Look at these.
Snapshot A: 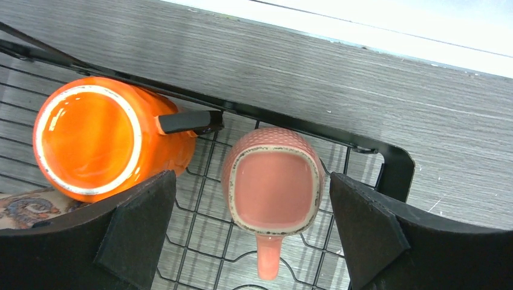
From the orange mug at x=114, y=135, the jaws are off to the right as seen in the photo.
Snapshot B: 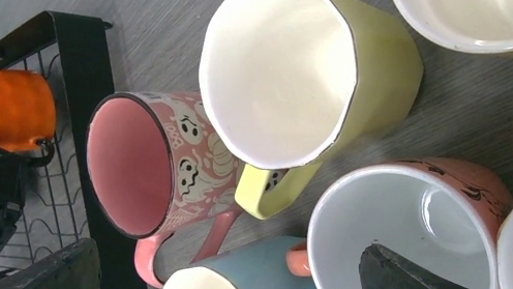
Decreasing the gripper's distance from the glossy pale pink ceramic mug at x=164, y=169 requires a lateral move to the left.
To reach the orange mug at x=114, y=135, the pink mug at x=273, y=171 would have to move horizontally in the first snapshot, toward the left.
